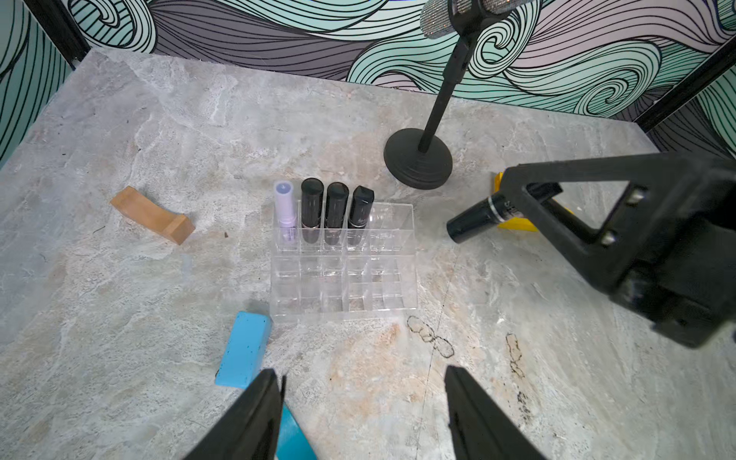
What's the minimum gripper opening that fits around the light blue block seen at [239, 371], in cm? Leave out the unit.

3.2

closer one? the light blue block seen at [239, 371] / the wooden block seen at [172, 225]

light blue block

